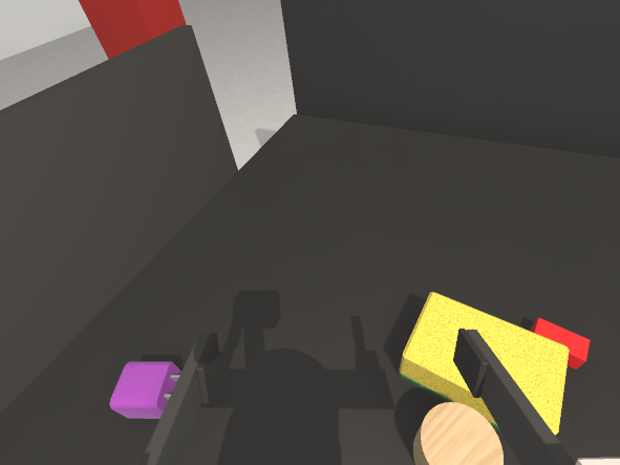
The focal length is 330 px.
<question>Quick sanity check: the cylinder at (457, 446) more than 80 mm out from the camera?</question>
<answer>Yes.</answer>
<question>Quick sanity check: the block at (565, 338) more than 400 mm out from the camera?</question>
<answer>No.</answer>
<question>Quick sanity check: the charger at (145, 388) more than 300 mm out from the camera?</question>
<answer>No.</answer>
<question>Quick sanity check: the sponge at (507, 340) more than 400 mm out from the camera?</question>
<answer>No.</answer>
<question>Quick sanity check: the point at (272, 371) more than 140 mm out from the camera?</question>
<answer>Yes.</answer>
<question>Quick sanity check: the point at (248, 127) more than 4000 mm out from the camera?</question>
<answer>No.</answer>
